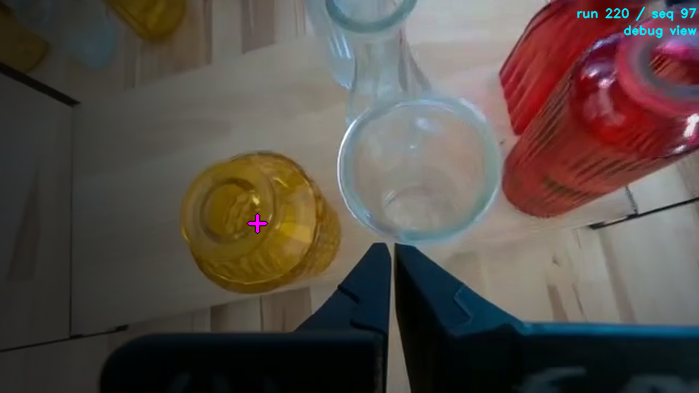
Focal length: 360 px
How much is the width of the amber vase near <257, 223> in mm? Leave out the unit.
65
